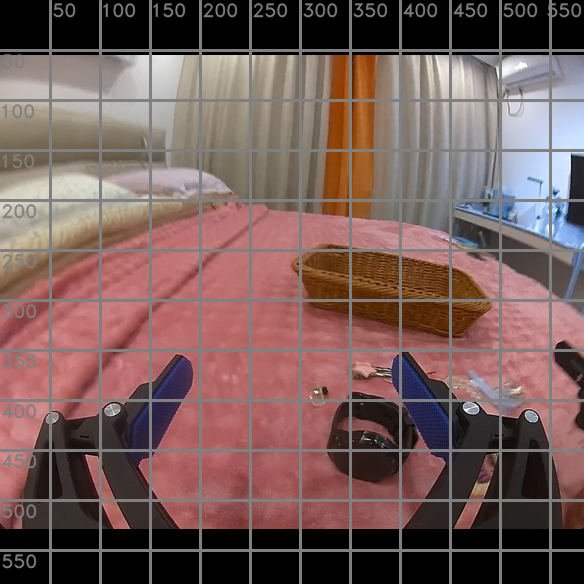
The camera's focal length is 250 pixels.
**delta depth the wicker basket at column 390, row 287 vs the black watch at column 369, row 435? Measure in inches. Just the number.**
6

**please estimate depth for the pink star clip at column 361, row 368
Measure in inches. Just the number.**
9

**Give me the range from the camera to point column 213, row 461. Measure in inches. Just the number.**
5

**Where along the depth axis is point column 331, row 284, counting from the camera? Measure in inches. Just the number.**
13

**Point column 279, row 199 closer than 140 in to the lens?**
yep

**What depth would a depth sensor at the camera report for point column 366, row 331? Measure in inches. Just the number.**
12

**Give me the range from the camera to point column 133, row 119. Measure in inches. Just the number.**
46

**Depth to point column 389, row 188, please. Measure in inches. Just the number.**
76

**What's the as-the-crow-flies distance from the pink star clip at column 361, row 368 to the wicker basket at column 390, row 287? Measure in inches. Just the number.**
4

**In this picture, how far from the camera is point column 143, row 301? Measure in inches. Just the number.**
12

